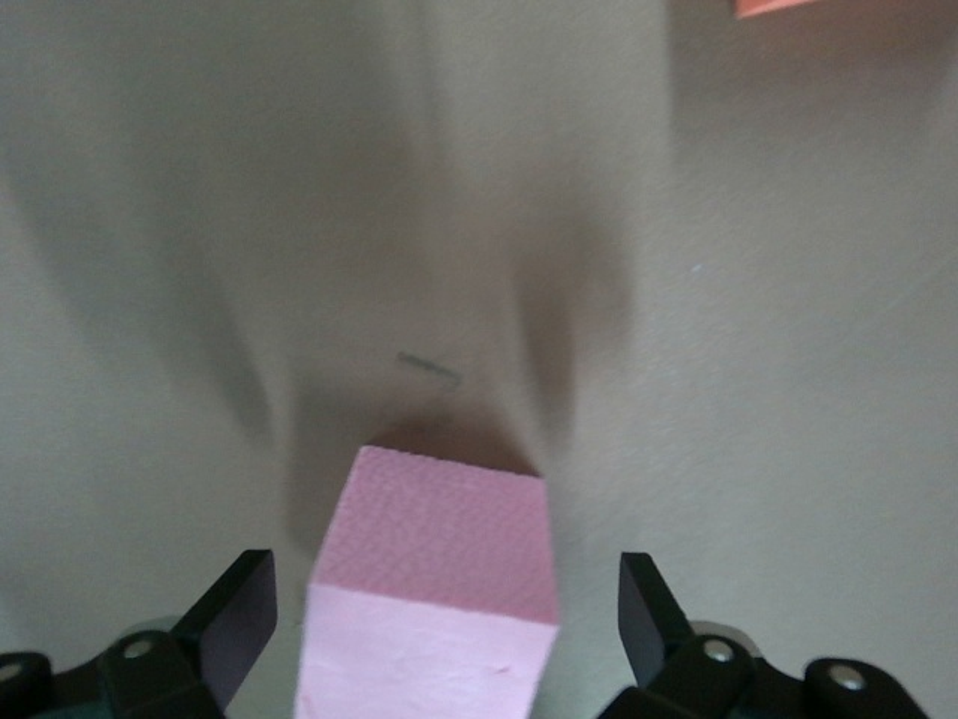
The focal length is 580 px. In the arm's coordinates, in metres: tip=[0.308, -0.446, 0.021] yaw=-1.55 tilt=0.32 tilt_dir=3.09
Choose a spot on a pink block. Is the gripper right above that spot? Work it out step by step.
Pink block: pixel (434, 601)
Where the gripper would land: (447, 585)
Error right in the image ≈ 0.000 m
Error up in the image ≈ 0.022 m, after correcting for the viewing angle (in raw pixels, the point is below the landing spot)
Image right, in the arm's axes = (cos(yaw), sin(yaw)) = (cos(-1.55), sin(-1.55)) = (0.021, -1.000)
Image up, in the arm's axes = (-sin(yaw), cos(yaw)) = (1.000, 0.021)
Move = error right × image right + error up × image up = 0.000 × (0.021, -1.000) + 0.022 × (1.000, 0.021) = (0.022, 0.000) m
Goal = tip + move = (0.308, -0.446) + (0.022, 0.000) = (0.330, -0.446) m
Distance to move = √(0.022² + 0.000²) = 0.022 m
Lined up (within 0.02 m)? 0.022 ≥ 0.02, so no
